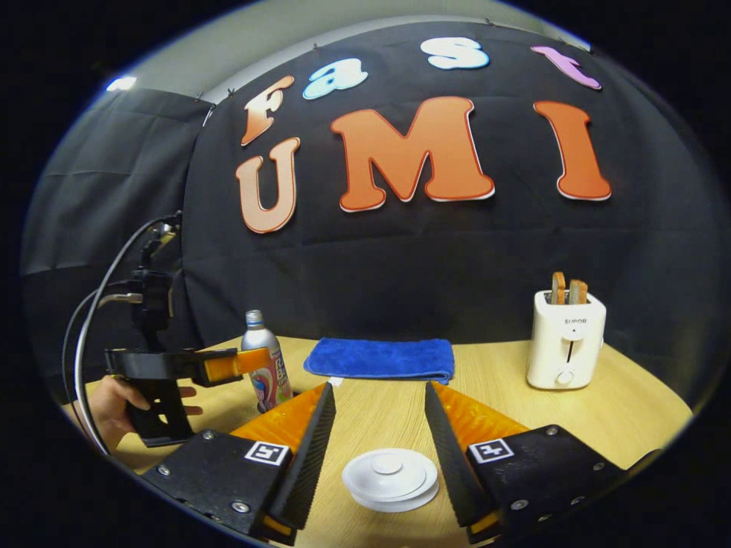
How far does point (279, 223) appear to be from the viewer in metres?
0.65

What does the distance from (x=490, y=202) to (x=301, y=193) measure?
470mm

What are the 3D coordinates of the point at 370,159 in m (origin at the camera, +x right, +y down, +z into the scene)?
(0.009, -0.306, 0.511)

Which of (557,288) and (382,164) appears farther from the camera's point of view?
(382,164)

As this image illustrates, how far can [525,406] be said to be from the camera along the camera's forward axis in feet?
0.81

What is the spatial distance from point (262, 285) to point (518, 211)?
0.74 m

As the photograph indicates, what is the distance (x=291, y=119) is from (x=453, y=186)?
1.791ft

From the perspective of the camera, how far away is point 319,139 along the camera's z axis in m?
0.55

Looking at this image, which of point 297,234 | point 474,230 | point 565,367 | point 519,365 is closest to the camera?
point 565,367

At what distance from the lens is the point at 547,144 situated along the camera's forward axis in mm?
339

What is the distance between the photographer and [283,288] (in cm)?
69.0

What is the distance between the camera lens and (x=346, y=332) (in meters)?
0.64

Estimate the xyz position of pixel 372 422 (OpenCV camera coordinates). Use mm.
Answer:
(8, 247, 295)

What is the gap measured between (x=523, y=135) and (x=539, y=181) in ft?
0.42

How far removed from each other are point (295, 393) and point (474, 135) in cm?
70.8

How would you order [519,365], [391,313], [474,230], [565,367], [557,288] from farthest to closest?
[391,313] > [474,230] > [519,365] > [557,288] > [565,367]

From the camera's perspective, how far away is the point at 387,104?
464 mm

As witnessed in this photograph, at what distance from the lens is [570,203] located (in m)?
0.35

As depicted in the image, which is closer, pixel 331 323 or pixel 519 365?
pixel 519 365

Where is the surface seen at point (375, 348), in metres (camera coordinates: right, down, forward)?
(0.022, 0.201, 0.547)

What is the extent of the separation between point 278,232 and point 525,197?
0.64 metres

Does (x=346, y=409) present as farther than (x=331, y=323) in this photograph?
No

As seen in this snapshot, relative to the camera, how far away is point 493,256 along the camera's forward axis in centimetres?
46.0
